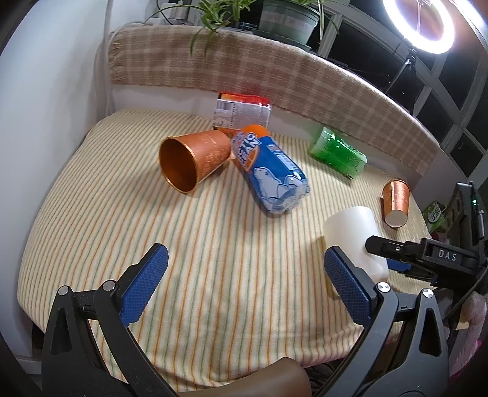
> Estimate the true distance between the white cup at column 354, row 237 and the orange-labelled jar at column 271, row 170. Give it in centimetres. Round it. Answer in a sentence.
It's about 12 cm.
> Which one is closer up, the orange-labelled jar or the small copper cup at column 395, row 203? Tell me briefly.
Going with the orange-labelled jar.
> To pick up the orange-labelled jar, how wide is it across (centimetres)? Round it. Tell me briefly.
Somewhere near 6 cm.
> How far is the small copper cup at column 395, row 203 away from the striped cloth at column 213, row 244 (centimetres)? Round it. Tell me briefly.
Roughly 34 cm in a straight line.
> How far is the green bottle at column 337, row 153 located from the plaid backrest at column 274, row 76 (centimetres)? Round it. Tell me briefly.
Around 19 cm.
